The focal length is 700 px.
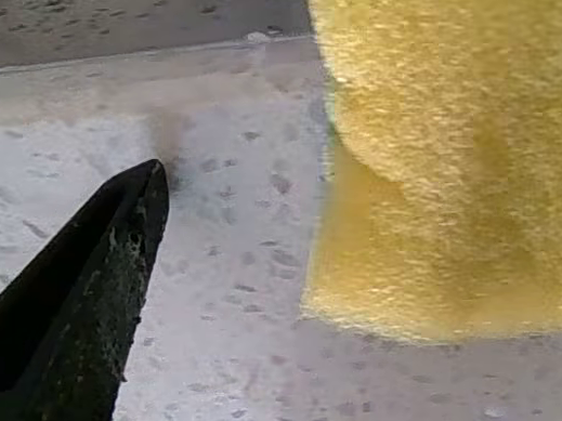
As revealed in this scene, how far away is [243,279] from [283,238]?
0.046 feet

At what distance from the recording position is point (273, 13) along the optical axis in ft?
0.47

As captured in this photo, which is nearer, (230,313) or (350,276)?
(350,276)

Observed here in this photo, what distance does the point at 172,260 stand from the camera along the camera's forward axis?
14.4cm

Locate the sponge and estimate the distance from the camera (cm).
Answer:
(498, 86), 9.3 cm

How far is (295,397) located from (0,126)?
85 millimetres

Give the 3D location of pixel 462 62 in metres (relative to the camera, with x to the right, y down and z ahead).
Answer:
(0.024, -0.020, 0.091)

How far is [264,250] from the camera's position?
14.0 cm

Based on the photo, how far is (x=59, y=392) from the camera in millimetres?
83

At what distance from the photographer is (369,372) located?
0.509 feet

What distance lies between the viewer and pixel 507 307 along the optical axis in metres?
0.11

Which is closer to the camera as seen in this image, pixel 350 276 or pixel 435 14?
pixel 435 14

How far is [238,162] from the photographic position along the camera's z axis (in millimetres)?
130

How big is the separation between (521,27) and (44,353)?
0.07 meters

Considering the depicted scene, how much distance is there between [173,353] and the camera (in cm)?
15.9

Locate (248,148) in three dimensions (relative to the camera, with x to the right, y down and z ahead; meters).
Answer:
(-0.006, -0.011, 0.128)

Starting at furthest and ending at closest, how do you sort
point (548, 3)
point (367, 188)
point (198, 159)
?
1. point (198, 159)
2. point (367, 188)
3. point (548, 3)
